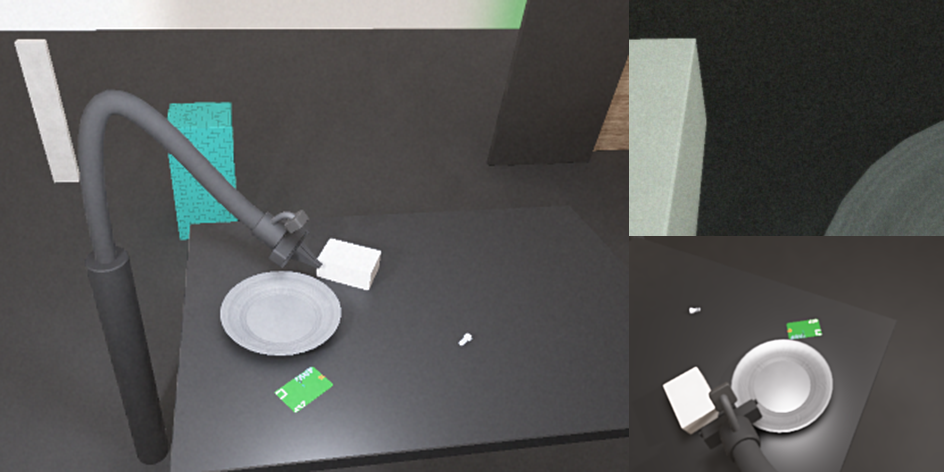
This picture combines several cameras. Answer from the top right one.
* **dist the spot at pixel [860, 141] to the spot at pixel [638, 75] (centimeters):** 10.4
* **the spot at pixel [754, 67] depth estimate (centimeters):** 23.1
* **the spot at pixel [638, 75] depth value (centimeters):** 14.3
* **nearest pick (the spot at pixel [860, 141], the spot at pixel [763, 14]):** spot at pixel [860, 141]
